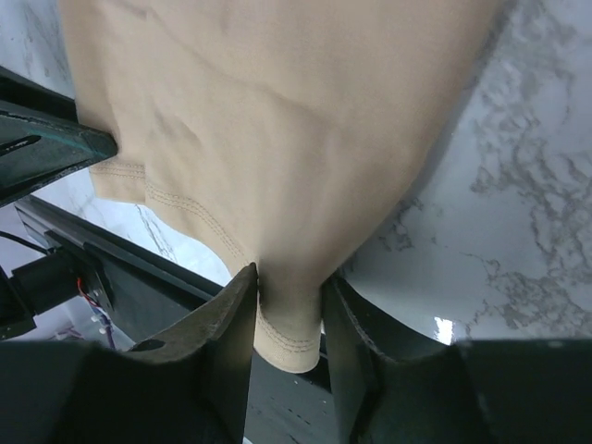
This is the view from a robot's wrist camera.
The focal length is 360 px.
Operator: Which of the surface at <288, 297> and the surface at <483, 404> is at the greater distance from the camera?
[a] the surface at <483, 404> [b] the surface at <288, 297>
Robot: [b] the surface at <288, 297>
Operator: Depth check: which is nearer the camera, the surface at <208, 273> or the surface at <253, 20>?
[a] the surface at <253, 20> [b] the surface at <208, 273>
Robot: [a] the surface at <253, 20>
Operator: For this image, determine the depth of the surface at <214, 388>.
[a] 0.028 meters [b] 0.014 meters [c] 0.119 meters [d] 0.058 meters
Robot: [d] 0.058 meters
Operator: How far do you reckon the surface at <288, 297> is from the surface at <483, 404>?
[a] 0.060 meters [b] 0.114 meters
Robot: [b] 0.114 meters
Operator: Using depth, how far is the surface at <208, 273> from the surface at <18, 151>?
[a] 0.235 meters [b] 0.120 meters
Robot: [b] 0.120 meters
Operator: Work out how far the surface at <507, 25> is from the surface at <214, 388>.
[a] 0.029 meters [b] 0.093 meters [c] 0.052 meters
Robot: [b] 0.093 meters
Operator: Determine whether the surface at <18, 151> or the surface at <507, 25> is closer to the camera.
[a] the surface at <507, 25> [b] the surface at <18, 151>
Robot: [a] the surface at <507, 25>
